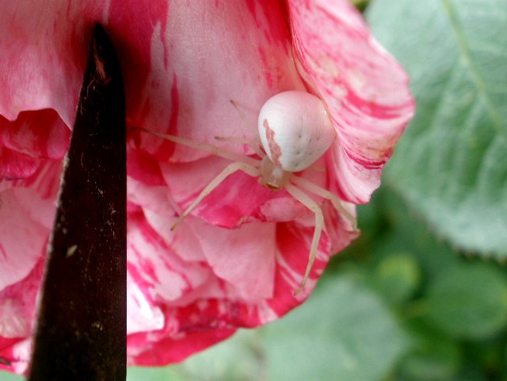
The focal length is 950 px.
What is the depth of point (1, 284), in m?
0.109
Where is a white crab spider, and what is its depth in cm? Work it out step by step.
Position in the image: (282, 156)
Opposite edges: (233, 104), (355, 223)
Apparent size = sqrt((355 - 233)**2 + (223 - 104)**2) = 170 px
Physical size ~ 1.7 cm
Distance from the camera = focal length * physical size / apparent size = 950 * 1.7 / 170 = 9.5 cm
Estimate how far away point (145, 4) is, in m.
0.092
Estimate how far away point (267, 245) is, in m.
0.108
